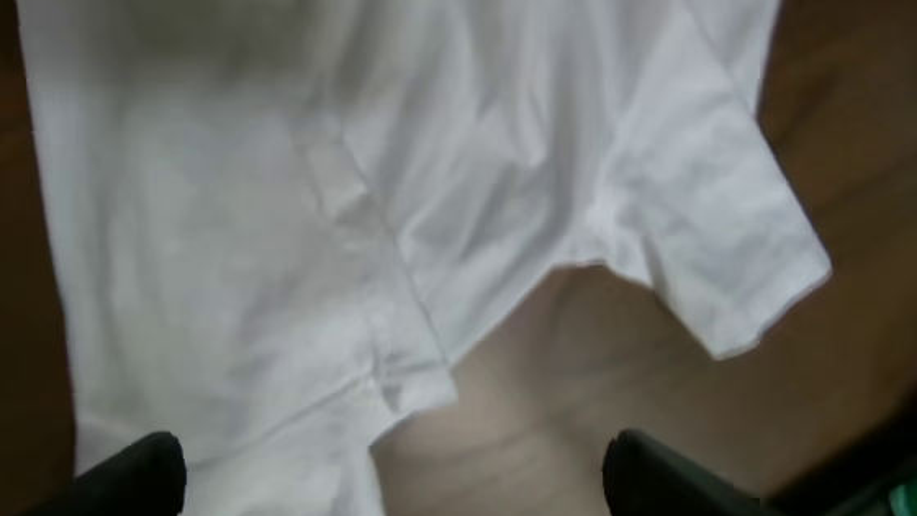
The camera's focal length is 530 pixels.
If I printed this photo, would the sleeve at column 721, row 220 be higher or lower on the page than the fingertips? Higher.
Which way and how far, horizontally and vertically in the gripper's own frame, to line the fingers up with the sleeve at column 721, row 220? Right by 164 mm / down by 23 mm.
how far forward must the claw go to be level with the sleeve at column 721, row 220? About 180 mm.
